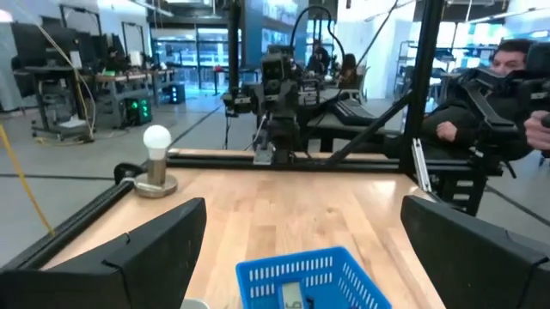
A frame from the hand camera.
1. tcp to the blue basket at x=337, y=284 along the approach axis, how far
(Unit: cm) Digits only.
20.7
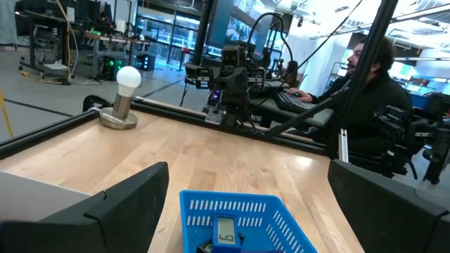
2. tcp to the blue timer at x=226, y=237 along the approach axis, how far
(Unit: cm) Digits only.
12.5
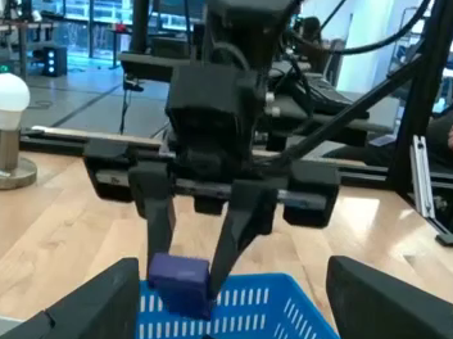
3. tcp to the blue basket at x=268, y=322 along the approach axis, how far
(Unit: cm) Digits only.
20.4
